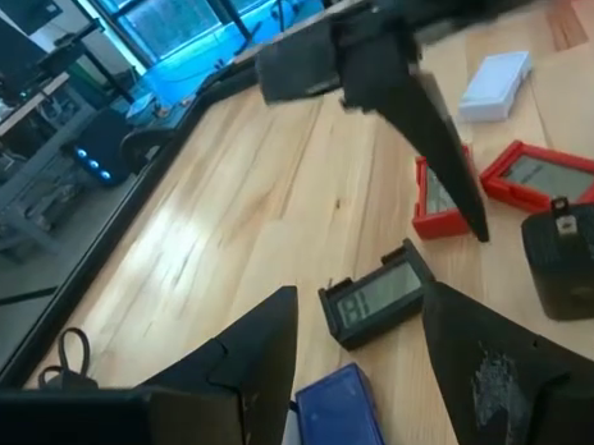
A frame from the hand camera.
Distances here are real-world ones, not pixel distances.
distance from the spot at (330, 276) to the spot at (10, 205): 3772 millimeters.
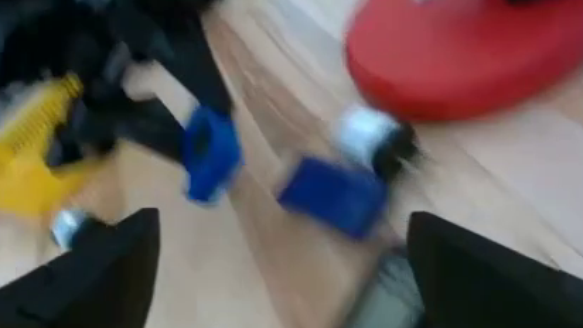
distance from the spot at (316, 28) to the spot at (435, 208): 204 millimeters.
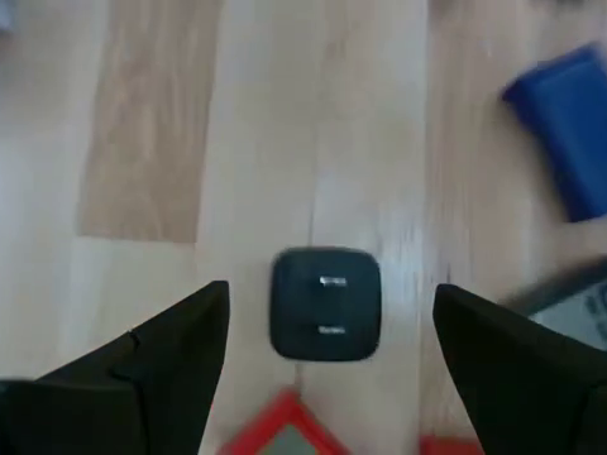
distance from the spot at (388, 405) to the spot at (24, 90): 186 millimeters.
